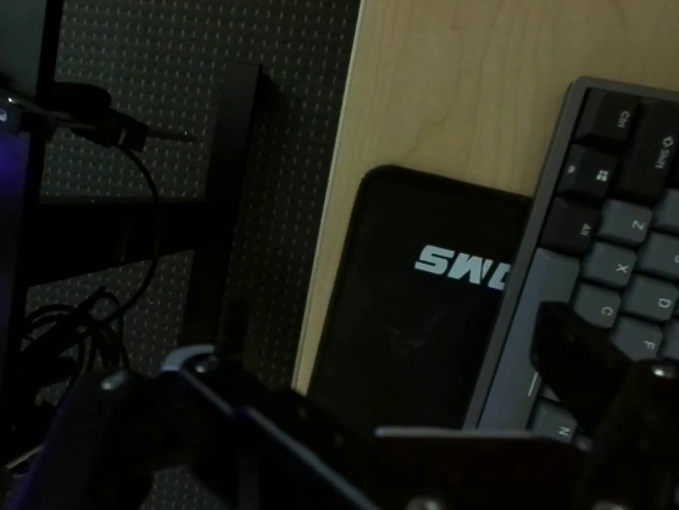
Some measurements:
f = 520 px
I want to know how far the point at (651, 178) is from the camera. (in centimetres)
About 22.7 centimetres.
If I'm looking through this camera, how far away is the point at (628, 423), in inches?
About 3.7 inches.
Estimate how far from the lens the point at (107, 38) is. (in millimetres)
About 1094 millimetres.
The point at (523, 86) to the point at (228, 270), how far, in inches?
About 35.3 inches.
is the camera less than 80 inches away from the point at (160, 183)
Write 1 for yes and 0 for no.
1
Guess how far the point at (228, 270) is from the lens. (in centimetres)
About 108.5 centimetres.
